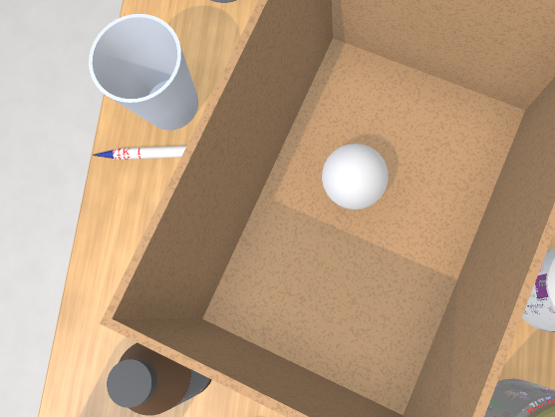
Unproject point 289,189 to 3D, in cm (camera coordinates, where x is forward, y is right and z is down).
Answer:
(55.4, 1.1, -1.8)

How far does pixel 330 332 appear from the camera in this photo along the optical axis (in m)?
0.528

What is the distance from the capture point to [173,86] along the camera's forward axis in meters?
0.483

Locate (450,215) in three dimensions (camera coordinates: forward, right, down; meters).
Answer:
(0.534, 0.154, 0.007)

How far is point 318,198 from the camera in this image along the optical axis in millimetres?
550

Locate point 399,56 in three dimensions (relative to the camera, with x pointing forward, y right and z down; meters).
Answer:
(0.551, 0.112, -0.140)

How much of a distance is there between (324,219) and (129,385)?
229mm

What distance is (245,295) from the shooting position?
0.541 meters

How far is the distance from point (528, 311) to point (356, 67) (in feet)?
0.866

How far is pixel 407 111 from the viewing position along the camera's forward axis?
0.555 m

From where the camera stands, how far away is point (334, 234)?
21.35 inches

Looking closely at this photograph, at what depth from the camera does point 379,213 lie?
54.1cm

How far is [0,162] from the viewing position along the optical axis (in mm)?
1270

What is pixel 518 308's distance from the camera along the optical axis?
308mm
